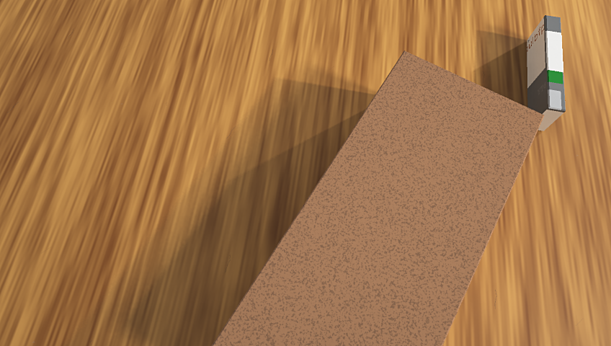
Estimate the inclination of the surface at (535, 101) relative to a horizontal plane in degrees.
About 90 degrees

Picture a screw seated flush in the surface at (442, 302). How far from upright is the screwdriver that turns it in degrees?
About 0 degrees

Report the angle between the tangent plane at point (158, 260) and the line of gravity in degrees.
About 90 degrees

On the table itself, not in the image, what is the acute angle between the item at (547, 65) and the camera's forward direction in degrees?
About 12 degrees

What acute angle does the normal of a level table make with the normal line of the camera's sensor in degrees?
About 24 degrees

